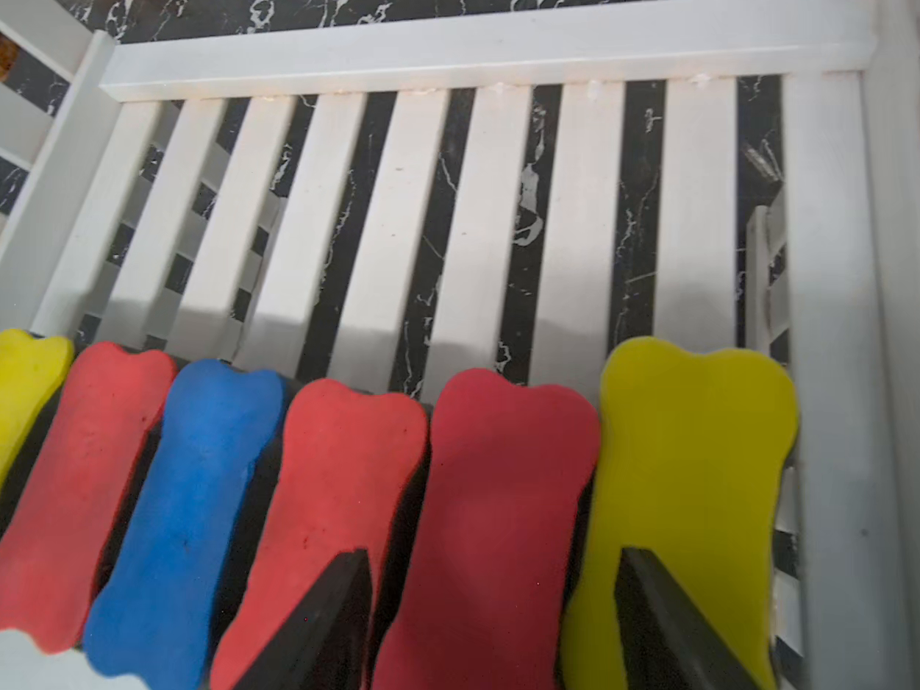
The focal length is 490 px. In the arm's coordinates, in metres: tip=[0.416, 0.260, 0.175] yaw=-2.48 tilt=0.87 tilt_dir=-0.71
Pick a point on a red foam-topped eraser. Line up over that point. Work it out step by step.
Red foam-topped eraser: at (498, 457)
Spot straight below the gripper: (501, 573)
Gap right in the picture ≈ 0.000 m
Gap up in the picture ≈ 0.021 m
Picture right, in the arm's axes = (cos(yaw), sin(yaw)) = (cos(-2.48), sin(-2.48)) = (-0.789, -0.614)
Picture up, in the arm's axes = (-sin(yaw), cos(yaw)) = (0.614, -0.789)
Move = gap right × picture right + gap up × picture up = 0.000 × (-0.789, -0.614) + 0.021 × (0.614, -0.789) = (0.013, -0.017) m
New position = tip + move = (0.416, 0.260) + (0.013, -0.017) = (0.429, 0.243) m
Length of the move = √(0.013² + (-0.017)²) = 0.021 m
Lined up already (within 0.02 m)? 0.021 ≥ 0.02, so no
